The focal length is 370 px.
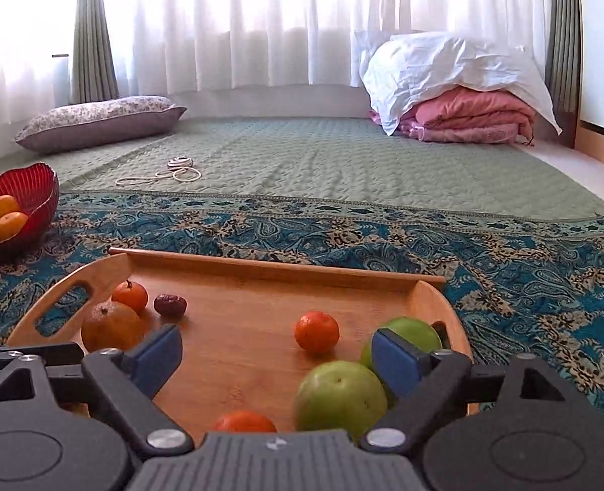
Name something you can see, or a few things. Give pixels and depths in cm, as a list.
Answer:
- red bowl (31, 176): 52.8 cm
- wooden tray (278, 267): 39.0 cm

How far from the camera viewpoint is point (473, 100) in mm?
1137

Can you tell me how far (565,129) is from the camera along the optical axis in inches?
52.14

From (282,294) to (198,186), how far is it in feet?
1.326

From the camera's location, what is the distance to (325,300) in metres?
0.363

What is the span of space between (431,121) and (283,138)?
1.635 ft

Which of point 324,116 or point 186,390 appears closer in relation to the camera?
point 186,390

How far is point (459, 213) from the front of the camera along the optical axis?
59.4cm

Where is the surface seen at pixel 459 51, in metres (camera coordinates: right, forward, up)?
(0.582, 1.155, 0.699)

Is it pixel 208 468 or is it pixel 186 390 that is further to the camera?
pixel 186 390

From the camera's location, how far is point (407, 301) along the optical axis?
1.184 feet

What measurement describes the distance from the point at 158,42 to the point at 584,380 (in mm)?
1909

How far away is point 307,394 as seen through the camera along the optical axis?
204 millimetres

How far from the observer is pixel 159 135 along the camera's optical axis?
132.4 cm

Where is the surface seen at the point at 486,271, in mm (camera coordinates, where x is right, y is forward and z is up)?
(232, 431, -33)

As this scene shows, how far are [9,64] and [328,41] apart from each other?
1364 mm

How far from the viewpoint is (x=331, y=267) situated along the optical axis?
1.272 ft

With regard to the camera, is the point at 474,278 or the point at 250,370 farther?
the point at 474,278
